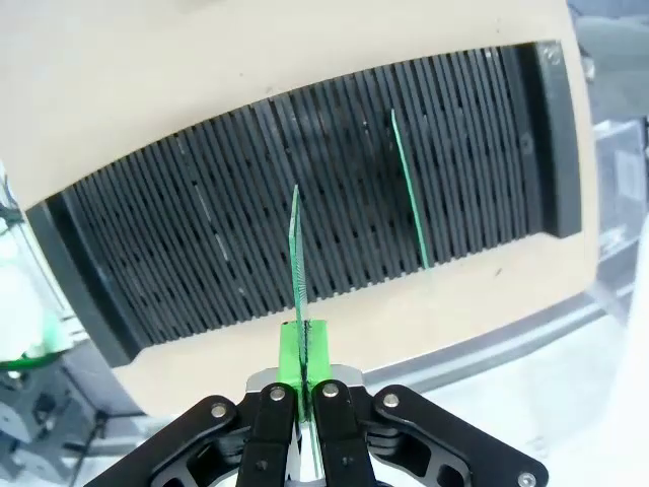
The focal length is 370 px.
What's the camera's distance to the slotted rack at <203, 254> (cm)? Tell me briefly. About 30.1 cm.
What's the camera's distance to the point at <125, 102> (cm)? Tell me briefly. About 26.6 cm.
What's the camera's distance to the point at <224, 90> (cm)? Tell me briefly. About 27.1 cm.
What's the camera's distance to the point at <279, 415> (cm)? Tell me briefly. About 9.0 cm.
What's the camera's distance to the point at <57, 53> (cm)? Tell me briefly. About 23.8 cm.
